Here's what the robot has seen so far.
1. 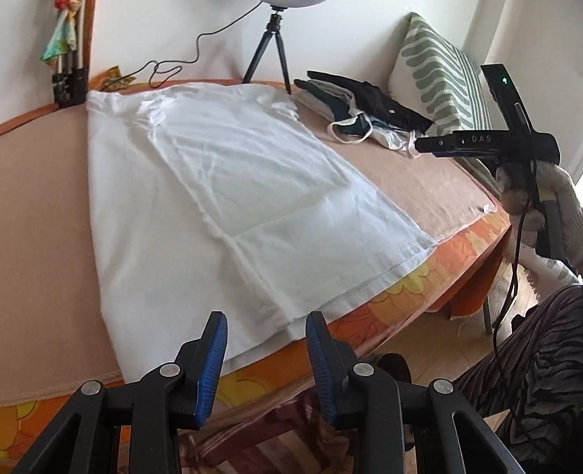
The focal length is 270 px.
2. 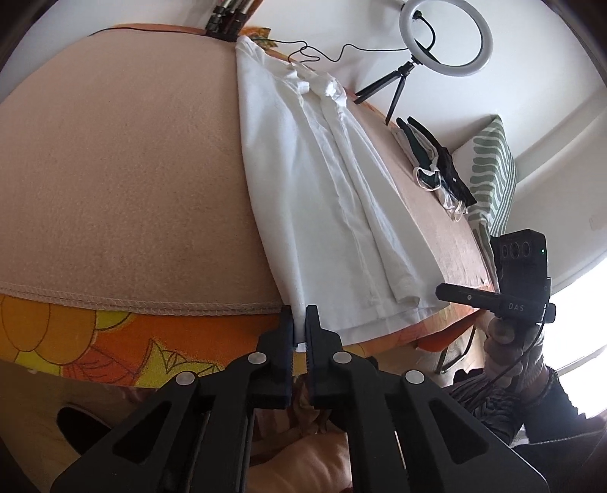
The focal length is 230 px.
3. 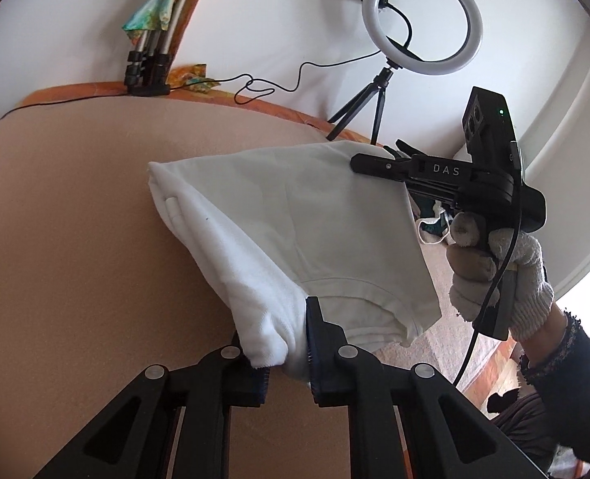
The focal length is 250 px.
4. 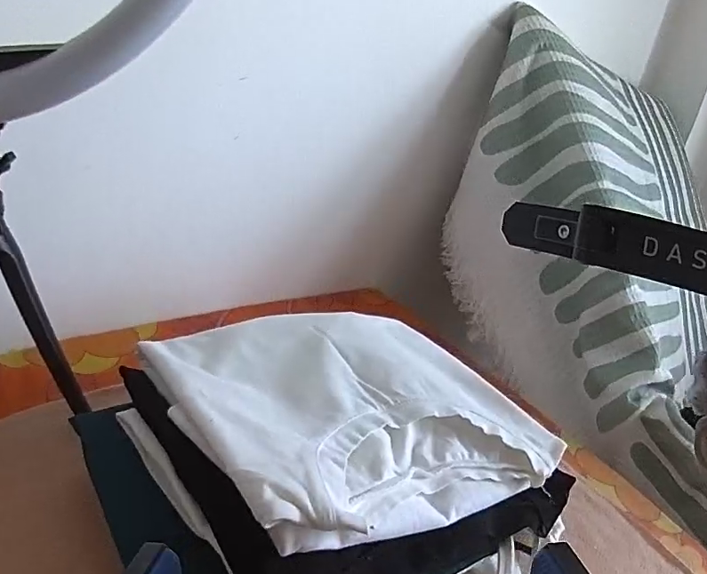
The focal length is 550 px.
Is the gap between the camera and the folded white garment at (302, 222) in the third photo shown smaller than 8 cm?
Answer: nope
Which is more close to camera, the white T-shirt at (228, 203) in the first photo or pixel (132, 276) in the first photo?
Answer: pixel (132, 276) in the first photo
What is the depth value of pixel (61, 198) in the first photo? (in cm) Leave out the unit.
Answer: 18.7
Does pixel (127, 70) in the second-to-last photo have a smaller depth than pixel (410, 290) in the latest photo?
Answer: yep
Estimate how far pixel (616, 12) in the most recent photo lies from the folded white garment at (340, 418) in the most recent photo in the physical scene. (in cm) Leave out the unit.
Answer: 84.0
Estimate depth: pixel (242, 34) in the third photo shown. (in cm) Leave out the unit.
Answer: 32.4
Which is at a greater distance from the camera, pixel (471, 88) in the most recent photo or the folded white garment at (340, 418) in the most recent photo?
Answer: pixel (471, 88) in the most recent photo
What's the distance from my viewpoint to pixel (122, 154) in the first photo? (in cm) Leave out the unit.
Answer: 24.5
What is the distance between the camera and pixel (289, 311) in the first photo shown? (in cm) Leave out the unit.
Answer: 16.7
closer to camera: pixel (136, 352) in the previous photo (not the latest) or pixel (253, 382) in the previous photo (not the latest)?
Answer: pixel (253, 382) in the previous photo (not the latest)
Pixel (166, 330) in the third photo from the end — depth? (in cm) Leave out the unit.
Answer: 9.3
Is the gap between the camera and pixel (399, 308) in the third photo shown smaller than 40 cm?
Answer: yep
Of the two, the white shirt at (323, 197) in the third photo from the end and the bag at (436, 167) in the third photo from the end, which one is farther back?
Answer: bag
